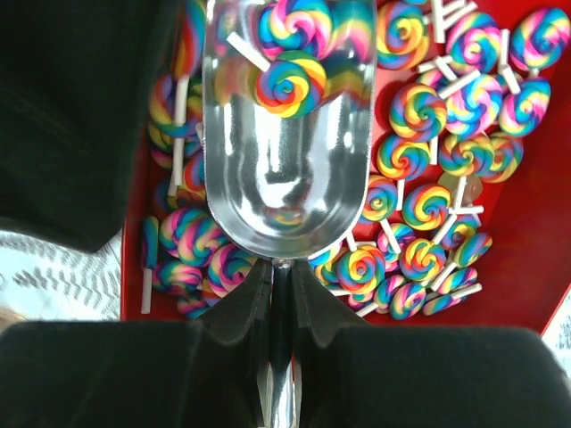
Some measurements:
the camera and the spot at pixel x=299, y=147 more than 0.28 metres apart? no
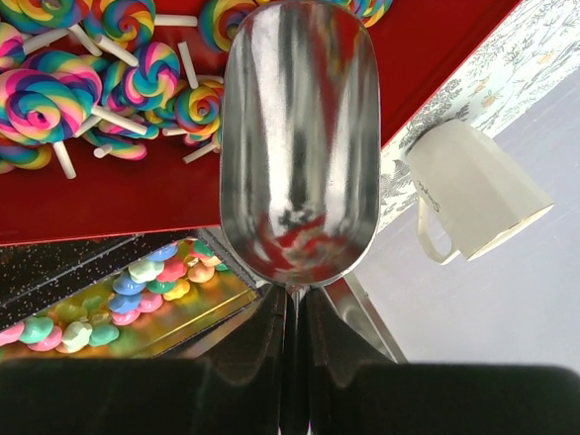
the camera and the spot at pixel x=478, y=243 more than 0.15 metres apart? yes
